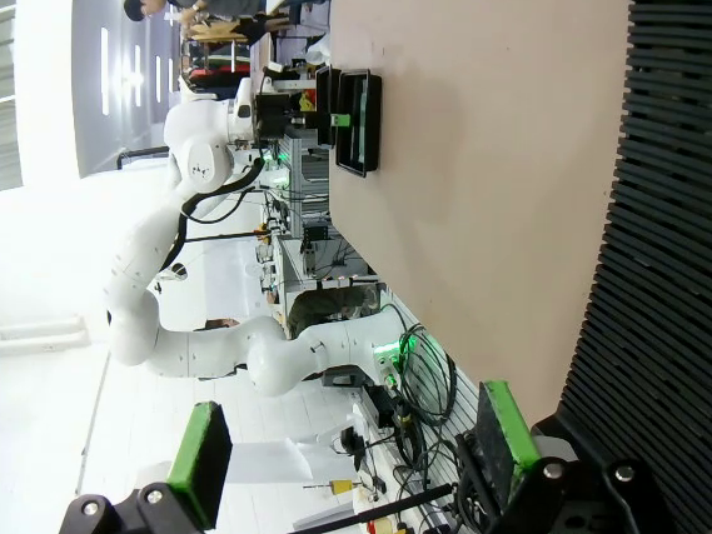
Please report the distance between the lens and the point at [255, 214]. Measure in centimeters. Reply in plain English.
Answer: The camera is separated from the point at [255, 214] by 315.0 cm.
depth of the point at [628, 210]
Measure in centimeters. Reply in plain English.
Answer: The point at [628, 210] has a depth from the camera of 26.7 cm.
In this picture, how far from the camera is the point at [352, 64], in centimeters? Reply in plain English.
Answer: The range from the camera to the point at [352, 64] is 86.6 cm.
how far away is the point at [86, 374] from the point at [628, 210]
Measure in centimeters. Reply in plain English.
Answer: The distance of the point at [628, 210] from the point at [86, 374] is about 418.0 cm.
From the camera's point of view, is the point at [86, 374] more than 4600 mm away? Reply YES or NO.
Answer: NO
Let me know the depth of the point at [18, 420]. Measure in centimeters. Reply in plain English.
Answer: The point at [18, 420] sits 278.3 cm from the camera.
